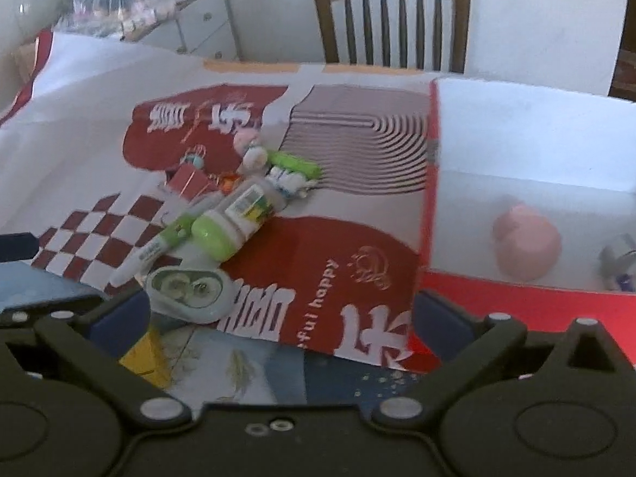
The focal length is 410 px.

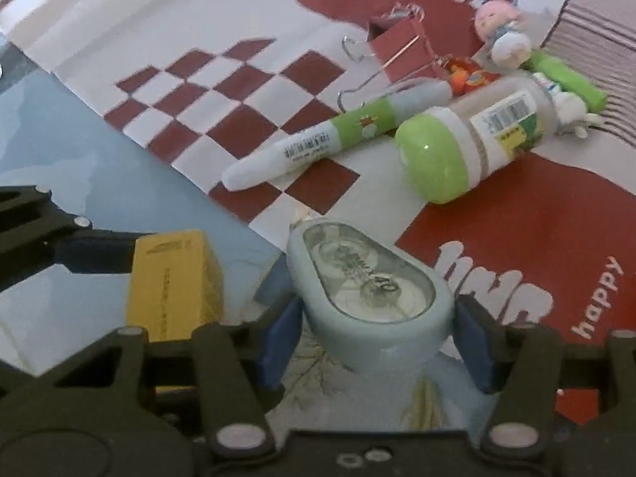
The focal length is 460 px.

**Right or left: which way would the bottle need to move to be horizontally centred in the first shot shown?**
right

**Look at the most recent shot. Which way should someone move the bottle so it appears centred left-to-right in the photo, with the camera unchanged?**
left

